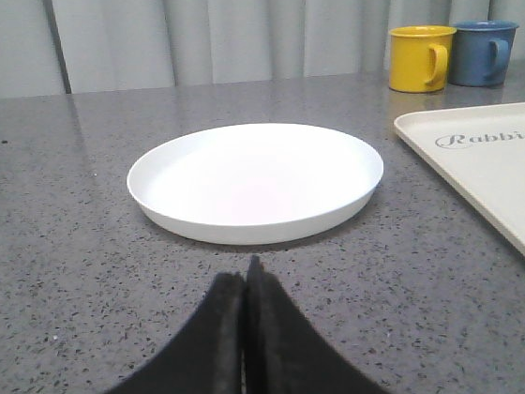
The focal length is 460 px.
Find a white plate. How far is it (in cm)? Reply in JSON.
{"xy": [249, 184], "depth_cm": 35.3}
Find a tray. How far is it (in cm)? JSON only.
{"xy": [487, 149], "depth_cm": 38.1}
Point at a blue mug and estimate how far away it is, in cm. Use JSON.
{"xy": [483, 43], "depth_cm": 54.5}
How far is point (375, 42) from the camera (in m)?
0.69
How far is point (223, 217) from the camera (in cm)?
30.9
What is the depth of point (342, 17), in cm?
66.0
